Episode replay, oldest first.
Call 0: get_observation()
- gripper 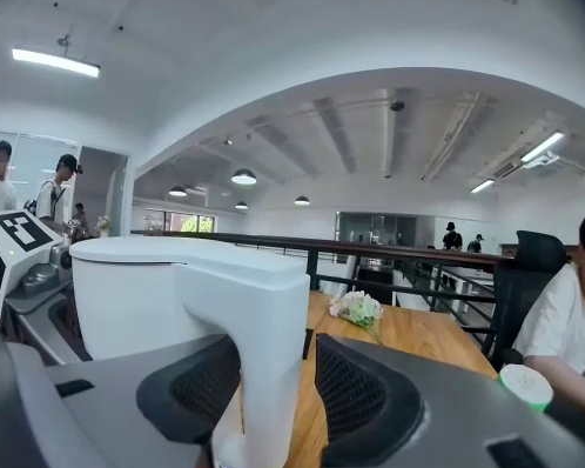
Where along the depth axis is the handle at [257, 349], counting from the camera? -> around 0.2 ft
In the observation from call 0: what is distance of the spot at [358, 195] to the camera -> around 19.7 ft
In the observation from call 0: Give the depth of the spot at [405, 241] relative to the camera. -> around 18.2 ft
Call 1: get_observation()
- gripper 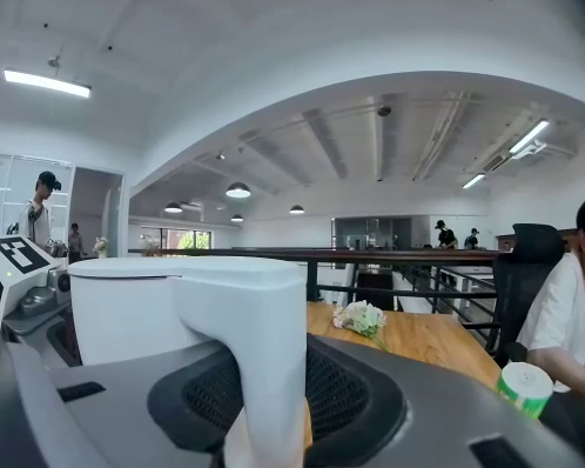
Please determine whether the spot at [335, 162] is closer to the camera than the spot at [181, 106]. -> no
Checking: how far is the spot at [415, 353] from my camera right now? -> around 1.2 ft
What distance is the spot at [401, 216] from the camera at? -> around 18.3 ft
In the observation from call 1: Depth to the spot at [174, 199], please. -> around 16.5 ft
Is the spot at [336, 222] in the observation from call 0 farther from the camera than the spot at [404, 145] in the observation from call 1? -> yes
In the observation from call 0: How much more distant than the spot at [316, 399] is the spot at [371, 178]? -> around 18.5 ft
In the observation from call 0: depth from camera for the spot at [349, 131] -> around 13.1 ft
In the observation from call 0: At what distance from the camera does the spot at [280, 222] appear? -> around 22.4 ft
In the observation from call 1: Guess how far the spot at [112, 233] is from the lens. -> around 7.7 ft
